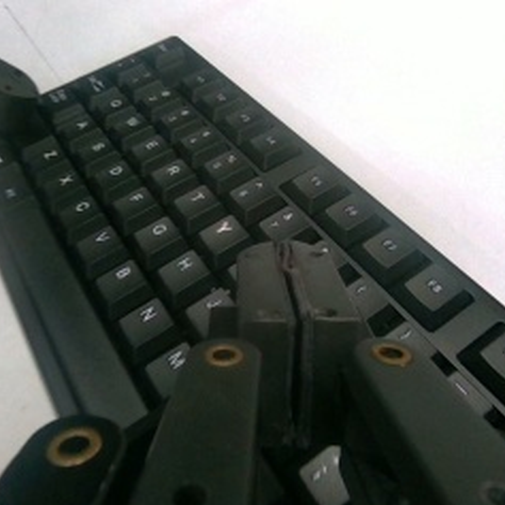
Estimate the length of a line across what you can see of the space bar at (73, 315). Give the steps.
True span ≈ 1.6 cm
Edges: (45, 331), (90, 307)
Apparent span = √((90 - 45)² + (331 - 307)²) = 51 px
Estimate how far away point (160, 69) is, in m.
0.232
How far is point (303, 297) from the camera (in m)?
0.083
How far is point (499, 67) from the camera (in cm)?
24.1
